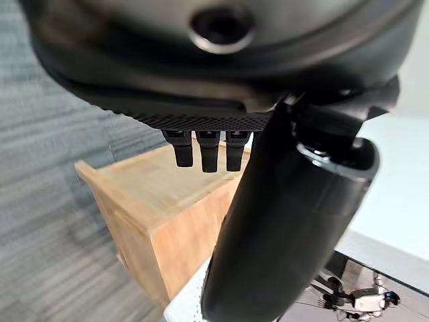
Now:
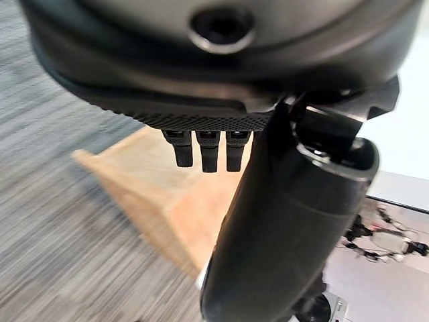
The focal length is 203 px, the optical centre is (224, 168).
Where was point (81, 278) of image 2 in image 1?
[46, 288]
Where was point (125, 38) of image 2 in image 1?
on the gripper
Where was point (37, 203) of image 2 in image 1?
[28, 203]
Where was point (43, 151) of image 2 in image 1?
[48, 156]
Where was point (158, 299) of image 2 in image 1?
out of view
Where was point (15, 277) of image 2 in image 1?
out of view
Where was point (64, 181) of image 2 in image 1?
[58, 187]
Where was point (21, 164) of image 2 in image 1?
[24, 164]
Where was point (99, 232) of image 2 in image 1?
[77, 243]
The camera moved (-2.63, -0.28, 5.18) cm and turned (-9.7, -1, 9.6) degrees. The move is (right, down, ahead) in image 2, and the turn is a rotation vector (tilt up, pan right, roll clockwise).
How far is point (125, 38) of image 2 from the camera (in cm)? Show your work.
Match in image 1: it moves with the camera, so can't triangulate
Estimated depth ≈ 4.6 cm
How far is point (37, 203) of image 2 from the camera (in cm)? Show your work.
Match in image 1: (28, 203)
Lens distortion: small
Without the rotation = (28, 203) rotated by (9.7, 1, -9.6) degrees = (45, 199)
Disparity in x = 45 − 37 = 8 px, too small to triangulate
Estimated depth ≈ 53.2 cm
